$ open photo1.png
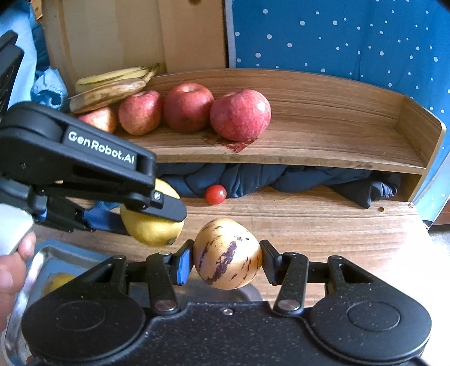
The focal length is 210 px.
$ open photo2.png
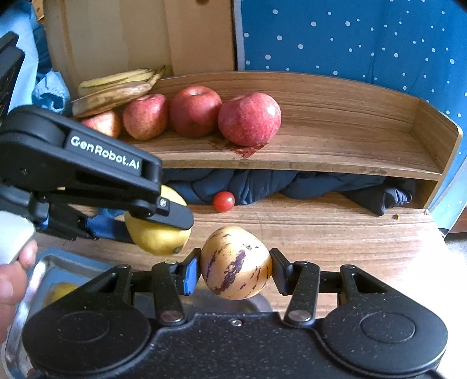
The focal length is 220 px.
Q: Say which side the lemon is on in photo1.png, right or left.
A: left
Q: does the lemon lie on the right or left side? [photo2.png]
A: left
